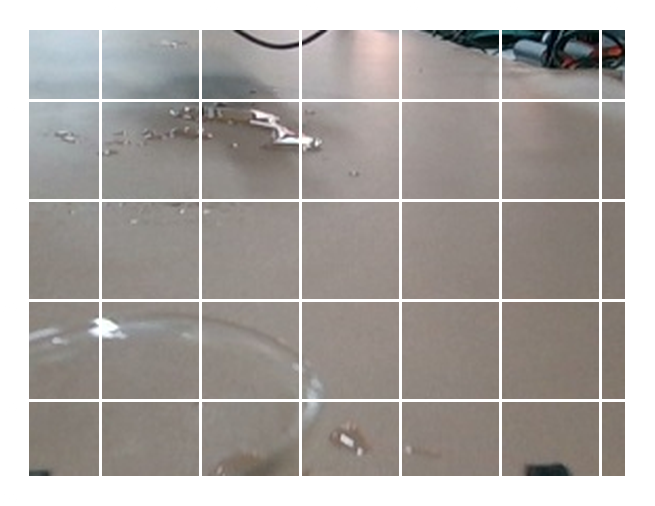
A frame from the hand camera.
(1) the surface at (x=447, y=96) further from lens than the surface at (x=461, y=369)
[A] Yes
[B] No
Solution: [A] Yes
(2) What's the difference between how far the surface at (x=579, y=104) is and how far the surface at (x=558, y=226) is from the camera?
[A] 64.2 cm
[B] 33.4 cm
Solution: [B] 33.4 cm
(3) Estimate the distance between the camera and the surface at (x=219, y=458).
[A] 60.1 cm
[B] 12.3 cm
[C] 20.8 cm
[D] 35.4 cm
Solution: [C] 20.8 cm
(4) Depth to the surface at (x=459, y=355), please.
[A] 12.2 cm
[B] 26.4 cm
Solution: [B] 26.4 cm
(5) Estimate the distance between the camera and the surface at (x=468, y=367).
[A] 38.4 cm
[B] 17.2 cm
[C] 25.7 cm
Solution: [C] 25.7 cm
